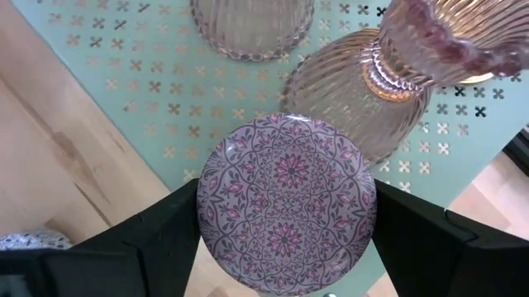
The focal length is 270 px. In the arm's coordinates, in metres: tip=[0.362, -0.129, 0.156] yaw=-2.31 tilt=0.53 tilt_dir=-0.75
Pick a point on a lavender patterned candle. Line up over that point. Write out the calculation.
Lavender patterned candle: at (287, 199)
Where the gripper would land: (288, 192)
Gap right in the picture ≈ -0.003 m
Gap up in the picture ≈ -0.001 m
Picture right, in the arm's axes = (cos(yaw), sin(yaw)) = (cos(-2.31), sin(-2.31)) = (-0.674, -0.739)
Picture up, in the arm's axes = (-sin(yaw), cos(yaw)) = (0.739, -0.674)
Move = gap right × picture right + gap up × picture up = -0.003 × (-0.674, -0.739) + (-0.001) × (0.739, -0.674) = (0.001, 0.003) m
Goal = tip + move = (0.362, -0.129) + (0.001, 0.003) = (0.363, -0.126) m
Length of the move = √(0.001² + 0.003²) = 0.003 m
Lined up before the move (within 0.02 m)? 0.003 < 0.02, so yes
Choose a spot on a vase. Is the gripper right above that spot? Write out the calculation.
Vase: at (252, 29)
Where the gripper would land: (288, 192)
Gap right in the picture ≈ -0.016 m
Gap up in the picture ≈ 0.081 m
Picture right, in the arm's axes = (cos(yaw), sin(yaw)) = (cos(-2.31), sin(-2.31)) = (-0.674, -0.739)
Picture up, in the arm's axes = (-sin(yaw), cos(yaw)) = (0.739, -0.674)
Move = gap right × picture right + gap up × picture up = -0.016 × (-0.674, -0.739) + 0.081 × (0.739, -0.674) = (0.071, -0.043) m
Goal = tip + move = (0.362, -0.129) + (0.071, -0.043) = (0.433, -0.172) m
Length of the move = √(0.071² + (-0.043)²) = 0.083 m
Lined up (within 0.02 m)? 0.083 ≥ 0.02, so no
